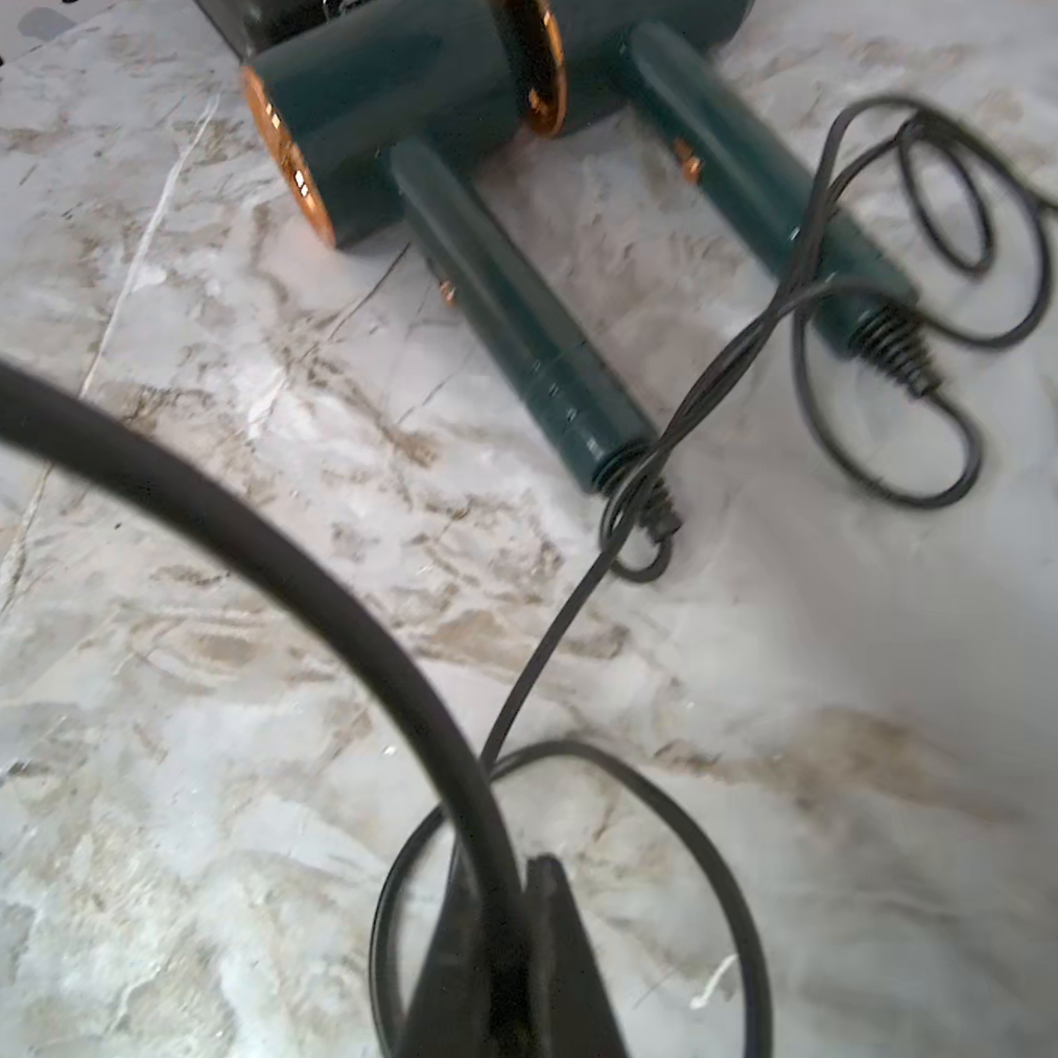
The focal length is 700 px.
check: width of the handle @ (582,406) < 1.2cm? No.
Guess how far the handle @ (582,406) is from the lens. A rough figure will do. It's 0.24m away.
